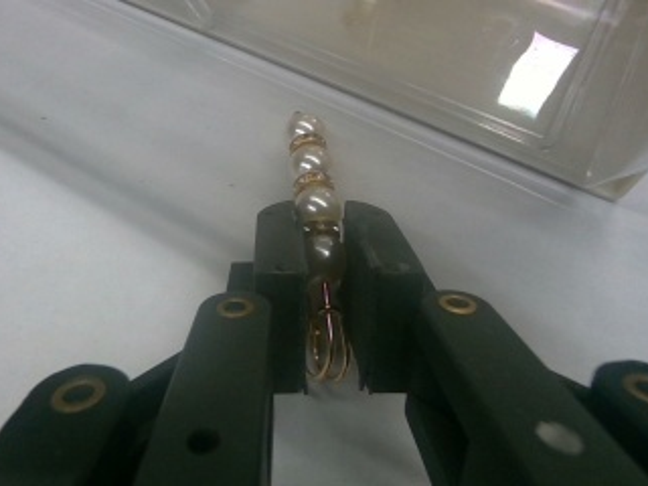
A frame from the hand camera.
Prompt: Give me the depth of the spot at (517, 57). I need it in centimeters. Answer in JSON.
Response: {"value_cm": 15.2}

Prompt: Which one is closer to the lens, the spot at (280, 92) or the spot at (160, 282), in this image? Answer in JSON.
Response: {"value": "spot at (160, 282)"}

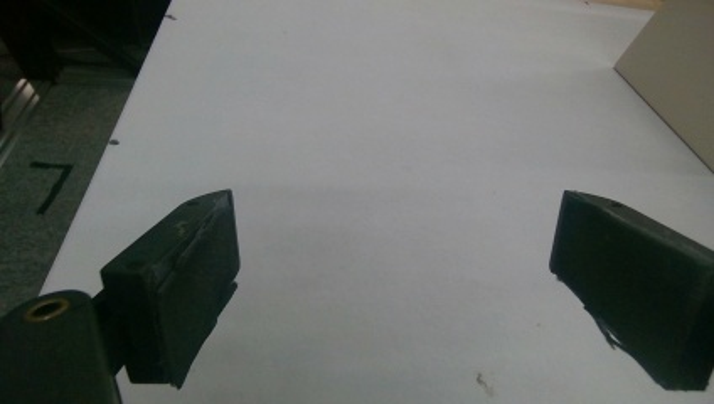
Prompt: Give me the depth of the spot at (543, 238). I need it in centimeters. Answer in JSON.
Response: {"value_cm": 18.0}

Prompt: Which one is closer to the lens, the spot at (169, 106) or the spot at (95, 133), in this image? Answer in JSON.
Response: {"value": "spot at (169, 106)"}

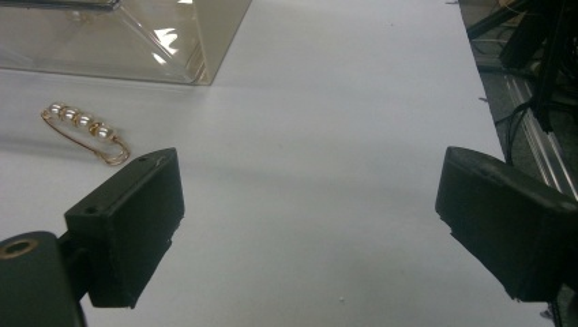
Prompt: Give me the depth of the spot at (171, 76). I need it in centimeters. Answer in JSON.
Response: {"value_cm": 20.5}

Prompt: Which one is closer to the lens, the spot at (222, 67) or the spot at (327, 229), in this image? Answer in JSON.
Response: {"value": "spot at (327, 229)"}

